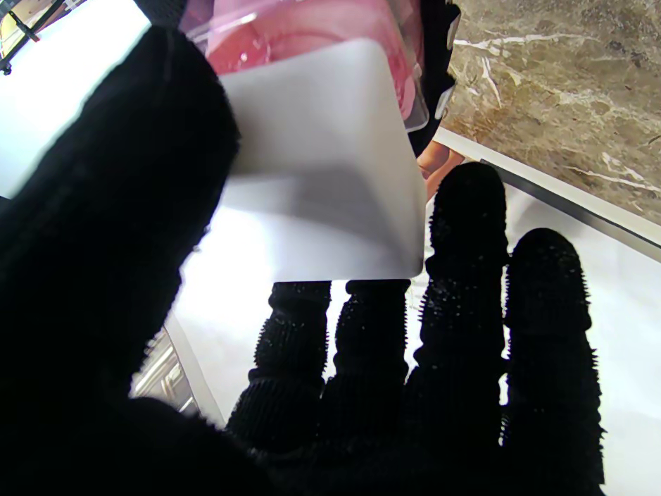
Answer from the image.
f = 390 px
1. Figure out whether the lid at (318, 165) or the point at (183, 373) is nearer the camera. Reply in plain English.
The lid at (318, 165) is the nearer one.
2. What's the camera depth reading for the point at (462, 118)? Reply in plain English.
Roughly 51.1cm.
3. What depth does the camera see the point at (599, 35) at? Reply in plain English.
Around 27.4cm.
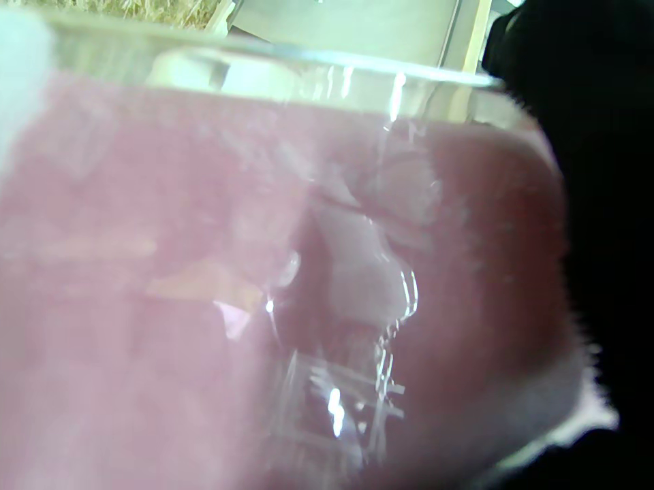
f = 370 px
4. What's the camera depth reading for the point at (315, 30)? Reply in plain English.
Roughly 71.7cm.
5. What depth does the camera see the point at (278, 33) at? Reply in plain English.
Around 70.4cm.
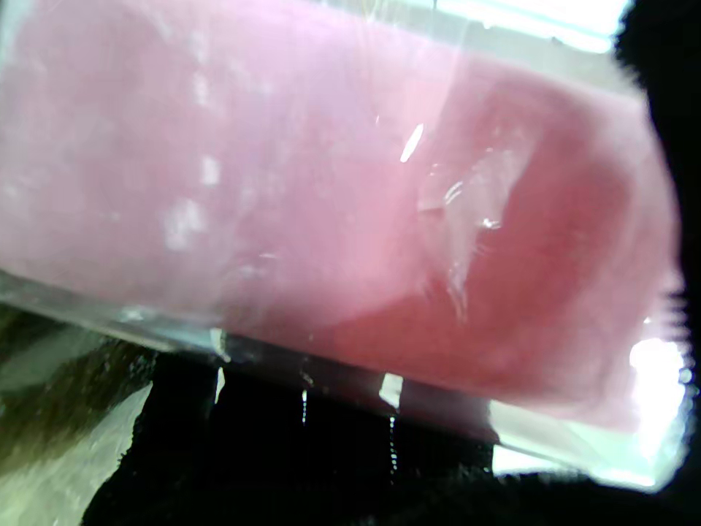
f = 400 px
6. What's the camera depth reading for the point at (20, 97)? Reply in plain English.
Roughly 6.6cm.
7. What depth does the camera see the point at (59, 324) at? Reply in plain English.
Around 9.2cm.
